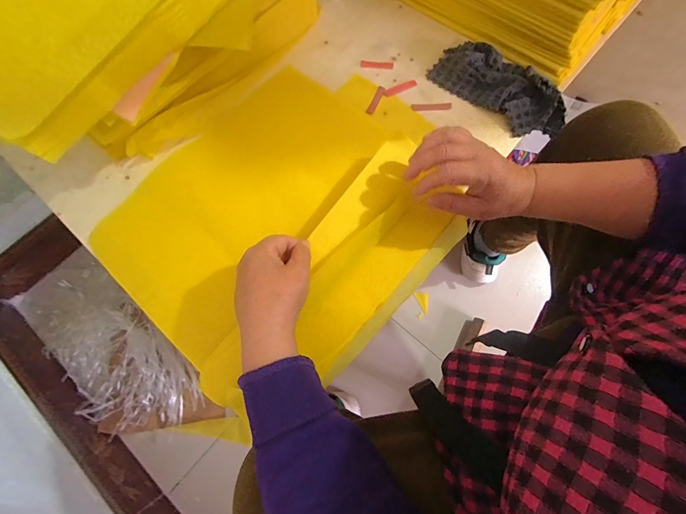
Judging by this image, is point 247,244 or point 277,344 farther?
point 247,244

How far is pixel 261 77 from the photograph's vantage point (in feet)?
1.524

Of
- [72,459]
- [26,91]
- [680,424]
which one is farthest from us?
[72,459]

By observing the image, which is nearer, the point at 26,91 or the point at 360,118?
the point at 26,91

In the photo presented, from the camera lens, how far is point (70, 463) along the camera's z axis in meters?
0.579

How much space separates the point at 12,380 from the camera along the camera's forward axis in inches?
24.76

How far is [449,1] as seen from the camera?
460mm

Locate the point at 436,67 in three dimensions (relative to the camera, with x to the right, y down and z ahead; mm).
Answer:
(134, -272, 452)

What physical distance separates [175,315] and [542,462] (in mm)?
352

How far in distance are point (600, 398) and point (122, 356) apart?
0.882 m

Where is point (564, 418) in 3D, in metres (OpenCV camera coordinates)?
(0.137, 0.100, 0.196)

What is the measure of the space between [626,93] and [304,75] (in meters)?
0.778

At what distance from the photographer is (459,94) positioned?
0.443 metres

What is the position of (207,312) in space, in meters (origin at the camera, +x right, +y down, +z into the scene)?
(-0.152, 0.062, 0.353)

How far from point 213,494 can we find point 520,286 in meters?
0.846

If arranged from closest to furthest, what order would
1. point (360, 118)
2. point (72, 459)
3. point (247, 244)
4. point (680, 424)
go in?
point (680, 424) < point (247, 244) < point (360, 118) < point (72, 459)

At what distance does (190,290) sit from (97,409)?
1.943 feet

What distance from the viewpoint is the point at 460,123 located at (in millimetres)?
428

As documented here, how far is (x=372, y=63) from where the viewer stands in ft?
1.517

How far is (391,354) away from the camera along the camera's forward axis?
29.17 inches

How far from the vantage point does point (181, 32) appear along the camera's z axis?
0.308 metres

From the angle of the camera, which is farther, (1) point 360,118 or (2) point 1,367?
(2) point 1,367

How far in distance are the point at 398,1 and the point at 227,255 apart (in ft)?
1.570
